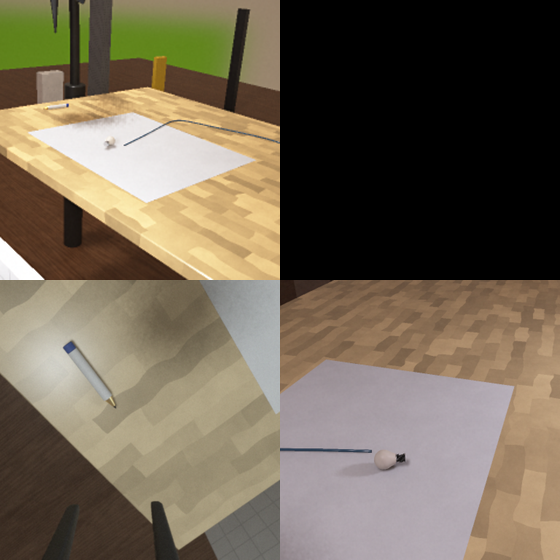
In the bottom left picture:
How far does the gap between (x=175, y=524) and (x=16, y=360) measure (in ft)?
1.10

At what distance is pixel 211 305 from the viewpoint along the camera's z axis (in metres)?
0.35

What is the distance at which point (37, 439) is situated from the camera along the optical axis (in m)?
1.19

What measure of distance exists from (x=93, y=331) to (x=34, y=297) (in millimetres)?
74

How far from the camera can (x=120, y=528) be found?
140.1 cm

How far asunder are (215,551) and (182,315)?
65.0 cm

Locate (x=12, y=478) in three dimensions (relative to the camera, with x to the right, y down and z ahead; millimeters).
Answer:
(-552, 254, 1233)

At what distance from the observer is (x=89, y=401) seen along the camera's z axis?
0.37 meters

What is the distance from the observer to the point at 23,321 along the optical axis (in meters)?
0.33

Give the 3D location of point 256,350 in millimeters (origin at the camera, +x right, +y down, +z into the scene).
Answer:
(154, -91, 378)

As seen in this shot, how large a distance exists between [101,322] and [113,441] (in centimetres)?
15.7

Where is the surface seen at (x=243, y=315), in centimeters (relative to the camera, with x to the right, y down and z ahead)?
(13.0, -13.0, 36.0)

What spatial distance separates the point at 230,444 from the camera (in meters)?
0.42

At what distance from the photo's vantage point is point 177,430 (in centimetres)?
40.3

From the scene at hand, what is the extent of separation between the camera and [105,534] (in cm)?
140.2

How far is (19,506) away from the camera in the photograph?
1.28m
